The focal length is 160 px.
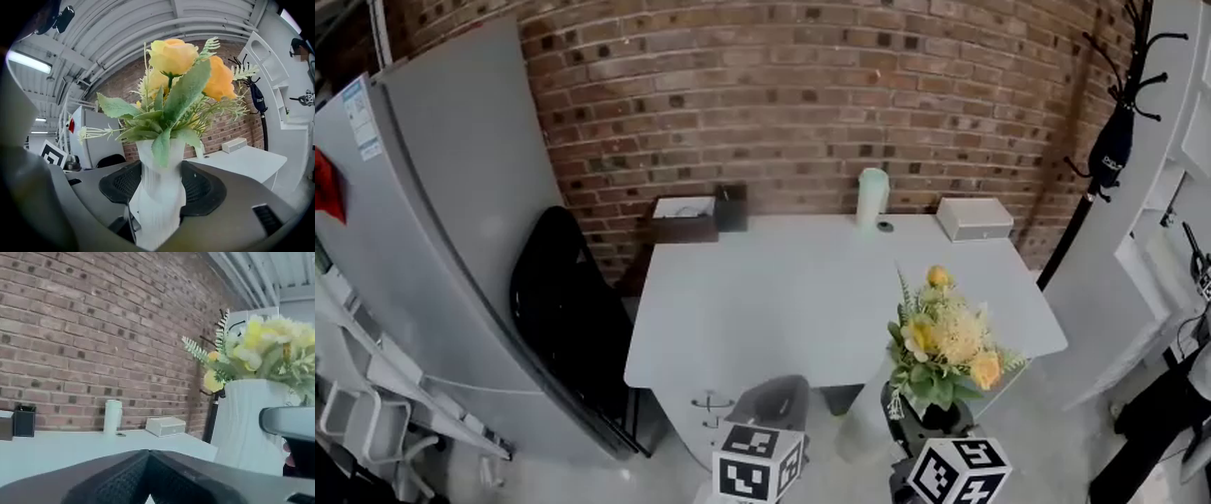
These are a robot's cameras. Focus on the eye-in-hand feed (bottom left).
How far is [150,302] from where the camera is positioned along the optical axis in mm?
975

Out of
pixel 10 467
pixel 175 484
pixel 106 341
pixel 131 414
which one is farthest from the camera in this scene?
pixel 131 414

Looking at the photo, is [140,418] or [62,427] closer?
[62,427]

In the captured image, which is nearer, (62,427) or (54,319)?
(54,319)

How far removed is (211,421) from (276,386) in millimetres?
1198

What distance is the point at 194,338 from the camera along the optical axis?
4.336ft

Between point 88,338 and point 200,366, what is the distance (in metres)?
1.019

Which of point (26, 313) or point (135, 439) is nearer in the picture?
point (26, 313)

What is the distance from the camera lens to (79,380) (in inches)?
28.96

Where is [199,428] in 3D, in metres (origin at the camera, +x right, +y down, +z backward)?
(0.432, 0.517, -1.525)

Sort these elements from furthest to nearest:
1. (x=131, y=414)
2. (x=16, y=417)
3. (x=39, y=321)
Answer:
1. (x=131, y=414)
2. (x=39, y=321)
3. (x=16, y=417)

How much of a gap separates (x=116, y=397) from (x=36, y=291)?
2.280 ft

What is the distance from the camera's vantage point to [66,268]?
2.007ft

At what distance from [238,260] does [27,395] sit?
2152 mm

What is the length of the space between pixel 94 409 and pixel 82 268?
76.5cm

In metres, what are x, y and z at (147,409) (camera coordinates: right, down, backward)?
(-0.069, 0.215, -1.046)

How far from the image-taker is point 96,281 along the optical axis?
72.6cm

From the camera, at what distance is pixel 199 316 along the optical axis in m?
1.347

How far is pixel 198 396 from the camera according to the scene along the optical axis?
4.738 ft

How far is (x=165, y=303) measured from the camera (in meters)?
1.065

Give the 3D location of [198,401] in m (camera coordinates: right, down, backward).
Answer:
(0.378, 0.217, -1.438)

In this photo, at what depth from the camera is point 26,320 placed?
0.535 metres

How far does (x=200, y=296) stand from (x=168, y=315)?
0.511 meters
